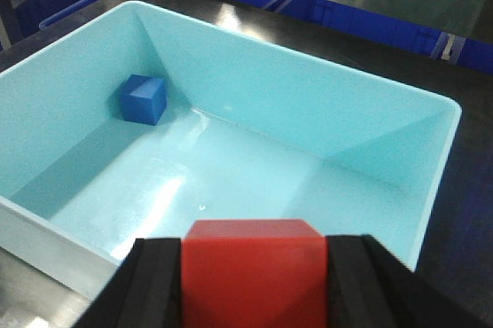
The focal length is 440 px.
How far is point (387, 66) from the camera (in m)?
0.57
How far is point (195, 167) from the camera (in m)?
0.42
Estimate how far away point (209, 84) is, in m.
0.45
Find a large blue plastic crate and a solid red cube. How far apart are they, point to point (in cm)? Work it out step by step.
Large blue plastic crate: pixel (376, 27), depth ≈ 116.0 cm
Solid red cube: pixel (254, 274), depth ≈ 10.1 cm
Difference across the image ≈ 47.2 cm
Depth difference = 116.0 − 10.1 = 105.9 cm
Straight-line distance = √(difference across the image² + depth difference²) = √(47.2² + 105.9²) = 115.9 cm
